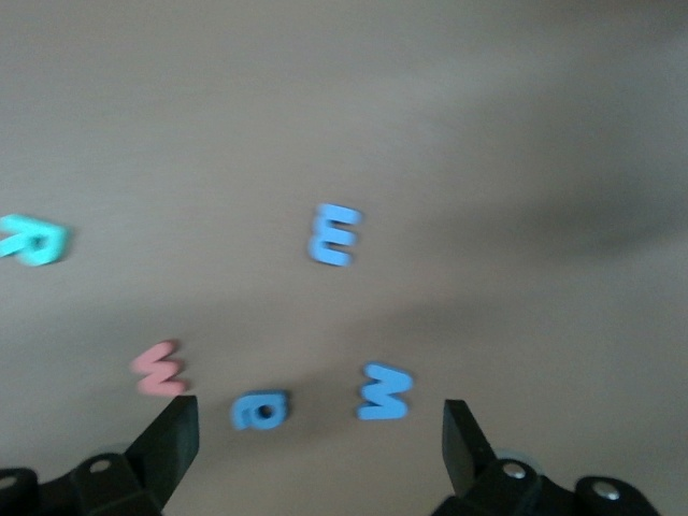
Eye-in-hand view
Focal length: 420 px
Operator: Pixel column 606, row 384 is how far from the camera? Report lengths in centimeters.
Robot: 29.7 cm
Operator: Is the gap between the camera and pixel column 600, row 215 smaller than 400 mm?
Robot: yes
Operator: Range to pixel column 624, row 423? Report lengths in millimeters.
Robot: 301 mm
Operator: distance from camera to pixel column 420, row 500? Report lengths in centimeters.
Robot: 29.3 cm
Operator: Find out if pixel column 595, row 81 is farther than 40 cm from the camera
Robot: no
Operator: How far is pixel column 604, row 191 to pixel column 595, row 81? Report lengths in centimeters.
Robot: 7.4 cm
